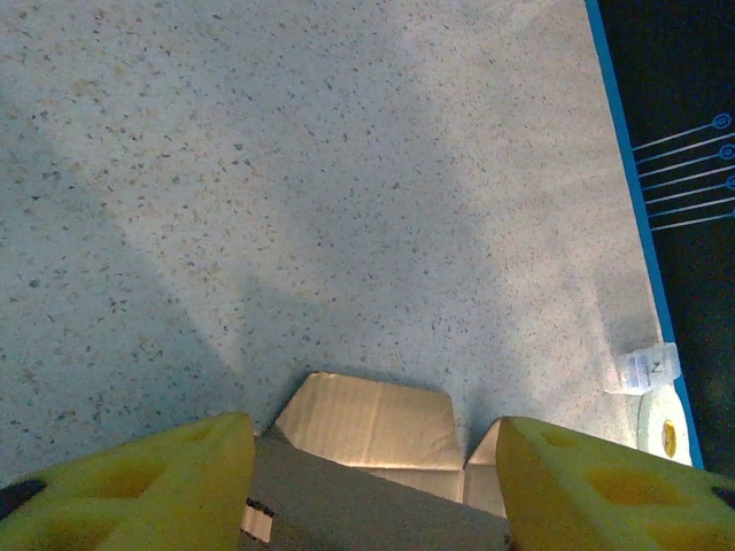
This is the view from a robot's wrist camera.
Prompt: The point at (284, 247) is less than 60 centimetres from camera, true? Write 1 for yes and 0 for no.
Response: 1

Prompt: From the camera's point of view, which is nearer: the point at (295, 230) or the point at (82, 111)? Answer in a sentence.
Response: Between the point at (295, 230) and the point at (82, 111), the one that comes first in depth is the point at (82, 111).

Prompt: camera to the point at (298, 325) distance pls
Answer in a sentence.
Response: The range from the camera to the point at (298, 325) is 23.7 centimetres.

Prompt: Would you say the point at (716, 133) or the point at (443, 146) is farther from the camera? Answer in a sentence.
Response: Between the point at (716, 133) and the point at (443, 146), the more distant from the lens is the point at (716, 133).

